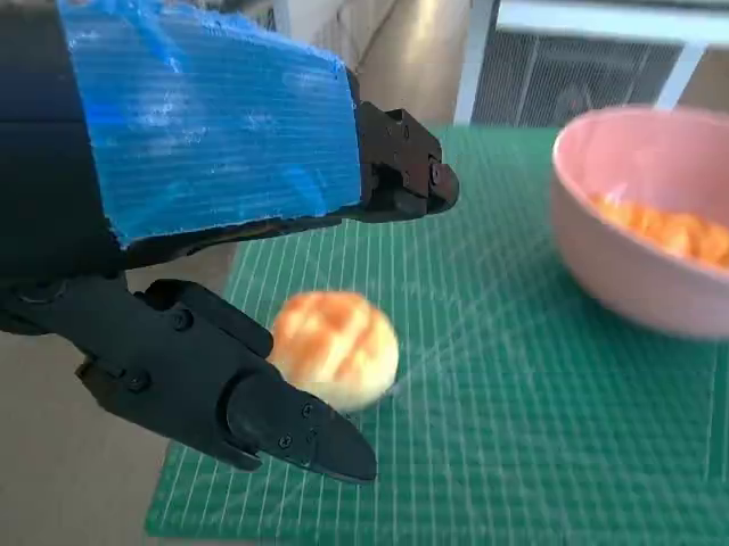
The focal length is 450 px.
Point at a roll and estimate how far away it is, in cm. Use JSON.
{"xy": [336, 348], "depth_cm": 23.6}
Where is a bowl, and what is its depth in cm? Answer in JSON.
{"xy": [637, 274], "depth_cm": 23.9}
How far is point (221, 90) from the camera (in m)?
0.062
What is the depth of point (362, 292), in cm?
34.0
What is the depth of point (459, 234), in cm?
39.2
